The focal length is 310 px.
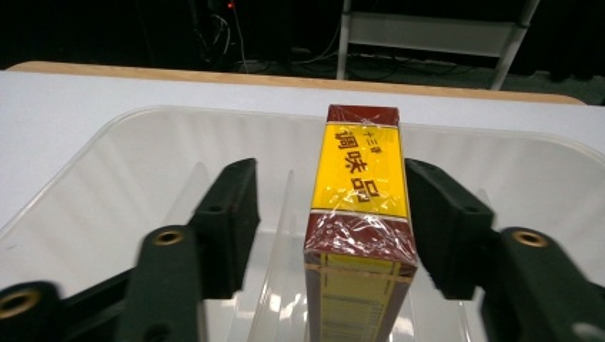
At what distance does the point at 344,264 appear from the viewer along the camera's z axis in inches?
2.62

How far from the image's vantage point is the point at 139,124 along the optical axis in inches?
6.48

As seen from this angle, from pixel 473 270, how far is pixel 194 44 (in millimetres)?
1652

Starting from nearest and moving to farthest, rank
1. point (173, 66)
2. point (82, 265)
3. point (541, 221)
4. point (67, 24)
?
point (82, 265)
point (541, 221)
point (67, 24)
point (173, 66)

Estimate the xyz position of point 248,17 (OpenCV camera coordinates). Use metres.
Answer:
(-0.300, -0.869, 1.752)

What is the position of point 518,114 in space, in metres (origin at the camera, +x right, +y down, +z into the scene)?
(0.227, -0.059, 0.322)

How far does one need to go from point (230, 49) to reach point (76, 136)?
1.712 m

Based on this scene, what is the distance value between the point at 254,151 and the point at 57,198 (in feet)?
0.300

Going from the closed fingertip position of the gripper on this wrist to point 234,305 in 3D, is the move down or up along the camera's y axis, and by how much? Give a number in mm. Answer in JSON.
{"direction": "down", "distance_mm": 71}

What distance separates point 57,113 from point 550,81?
2.324 meters

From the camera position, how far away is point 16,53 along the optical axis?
43.79 inches

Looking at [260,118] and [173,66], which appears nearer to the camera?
[260,118]

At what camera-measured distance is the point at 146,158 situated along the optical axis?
17.4 cm

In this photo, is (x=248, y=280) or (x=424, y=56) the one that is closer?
(x=248, y=280)

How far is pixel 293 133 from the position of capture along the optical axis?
0.166 m

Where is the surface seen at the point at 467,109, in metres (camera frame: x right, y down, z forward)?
(0.177, -0.066, 0.331)

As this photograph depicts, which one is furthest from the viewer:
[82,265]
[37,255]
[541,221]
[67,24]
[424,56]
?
[424,56]

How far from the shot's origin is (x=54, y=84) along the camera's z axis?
38.3cm

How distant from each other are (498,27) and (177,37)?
4.743 ft

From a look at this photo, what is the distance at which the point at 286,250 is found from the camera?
0.200m

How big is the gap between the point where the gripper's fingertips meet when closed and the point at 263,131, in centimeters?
6.8

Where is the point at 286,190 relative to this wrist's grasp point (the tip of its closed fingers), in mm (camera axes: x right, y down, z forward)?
(-18, 5, 66)

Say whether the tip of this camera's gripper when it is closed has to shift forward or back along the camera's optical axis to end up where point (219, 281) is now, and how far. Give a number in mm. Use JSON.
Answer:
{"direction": "back", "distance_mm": 32}

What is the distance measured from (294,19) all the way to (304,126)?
169.1 centimetres

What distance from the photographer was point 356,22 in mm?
1492

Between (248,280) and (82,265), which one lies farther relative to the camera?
(248,280)

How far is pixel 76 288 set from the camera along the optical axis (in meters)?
0.139
